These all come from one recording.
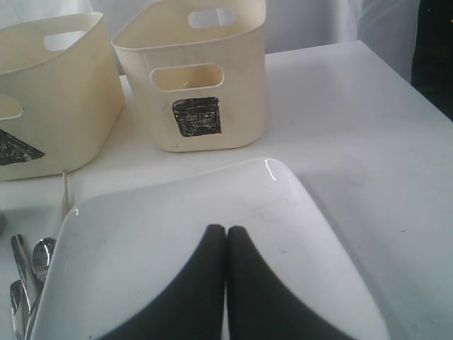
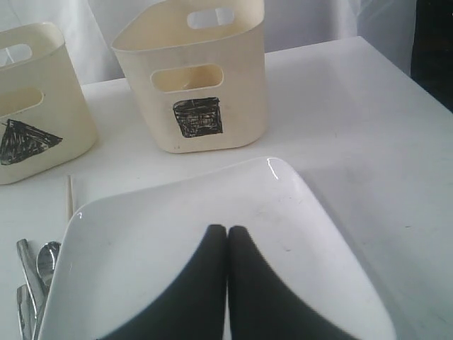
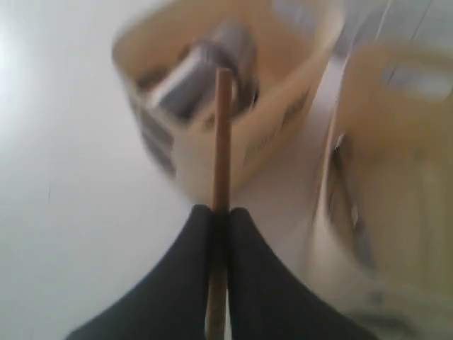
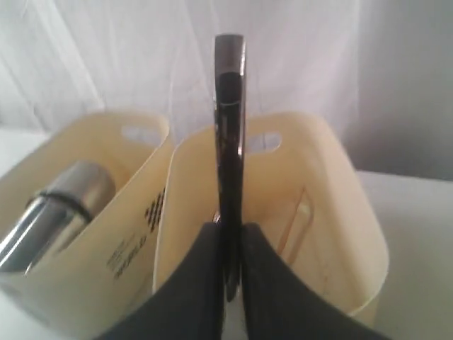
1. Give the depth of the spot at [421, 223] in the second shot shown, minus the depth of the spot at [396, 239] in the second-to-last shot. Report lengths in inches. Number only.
-4.7
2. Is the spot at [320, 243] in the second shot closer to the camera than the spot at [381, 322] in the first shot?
No
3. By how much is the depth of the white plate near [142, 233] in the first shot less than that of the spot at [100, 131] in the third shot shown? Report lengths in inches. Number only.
9.0
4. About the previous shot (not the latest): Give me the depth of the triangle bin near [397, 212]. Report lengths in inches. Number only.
17.9
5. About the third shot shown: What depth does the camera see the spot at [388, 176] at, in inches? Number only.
18.9
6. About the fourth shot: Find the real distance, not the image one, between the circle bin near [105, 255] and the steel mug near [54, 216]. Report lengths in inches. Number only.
2.8
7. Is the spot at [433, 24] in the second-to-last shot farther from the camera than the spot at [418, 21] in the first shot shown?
No
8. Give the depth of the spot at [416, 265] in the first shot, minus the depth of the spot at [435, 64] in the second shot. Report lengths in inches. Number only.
-20.9
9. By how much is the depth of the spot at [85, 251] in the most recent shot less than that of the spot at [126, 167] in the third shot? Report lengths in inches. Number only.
7.5
